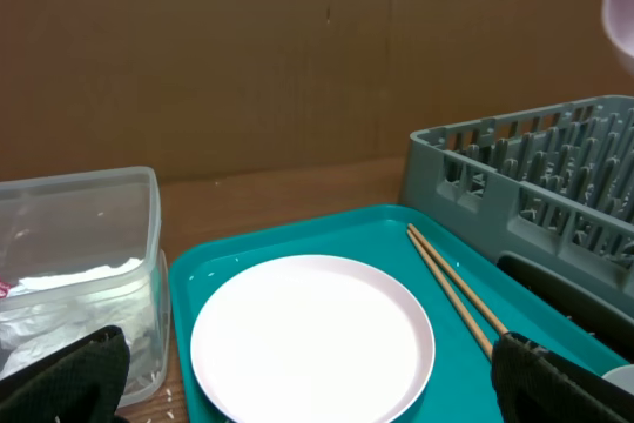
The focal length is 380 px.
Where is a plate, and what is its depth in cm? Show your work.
Position in the image: (315, 348)
Edge pixels: (191, 338), (433, 338)
Span in pixels = 433 - 191 = 242 px
True span ~ 18.4 cm
Distance = focal length * true span / span in pixels = 380 * 18.4 / 242 = 28.9 cm
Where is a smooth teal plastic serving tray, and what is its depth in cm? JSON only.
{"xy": [362, 235], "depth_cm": 45.1}
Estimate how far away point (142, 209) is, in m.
0.376
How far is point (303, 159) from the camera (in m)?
0.633
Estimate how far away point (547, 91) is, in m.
0.718
